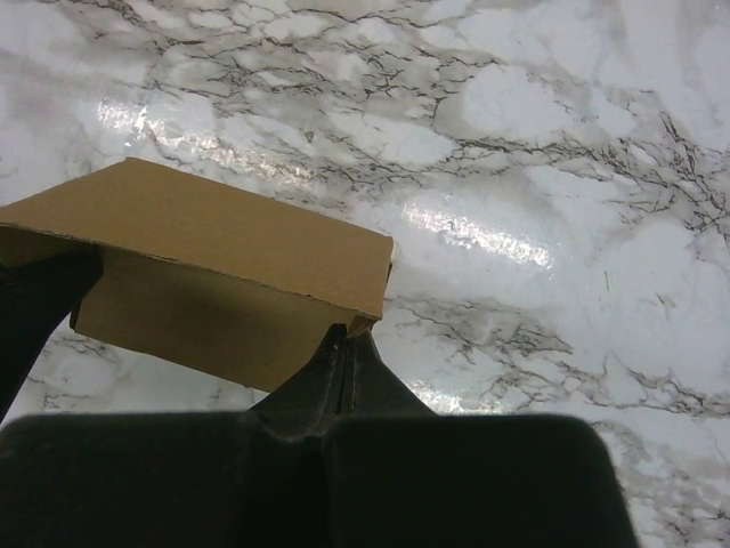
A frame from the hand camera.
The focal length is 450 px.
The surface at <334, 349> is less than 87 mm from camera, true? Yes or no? No.
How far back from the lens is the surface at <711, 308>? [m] 0.281 m.
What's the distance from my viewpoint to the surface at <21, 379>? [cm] The surface at <21, 379> sits about 14.7 cm away.
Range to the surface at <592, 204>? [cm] The camera is 27.3 cm from the surface at <592, 204>.
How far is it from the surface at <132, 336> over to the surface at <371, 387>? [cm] Just about 11.8 cm.
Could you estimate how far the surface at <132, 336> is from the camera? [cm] Somewhere near 16.9 cm.
